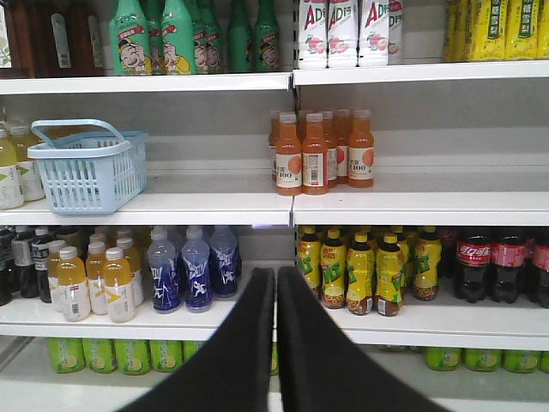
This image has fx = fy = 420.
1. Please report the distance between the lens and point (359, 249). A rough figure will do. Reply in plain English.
Point (359, 249) lies at roughly 40 in from the camera.
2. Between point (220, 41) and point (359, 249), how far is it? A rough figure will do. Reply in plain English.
The distance separating point (359, 249) and point (220, 41) is roughly 25 in.
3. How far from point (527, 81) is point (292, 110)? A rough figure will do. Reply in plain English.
The distance from point (292, 110) to point (527, 81) is 25 in.
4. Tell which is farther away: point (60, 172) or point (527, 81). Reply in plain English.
In this photo, of point (60, 172) and point (527, 81), the more distant one is point (527, 81).
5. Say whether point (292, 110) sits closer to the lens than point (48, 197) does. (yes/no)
No.
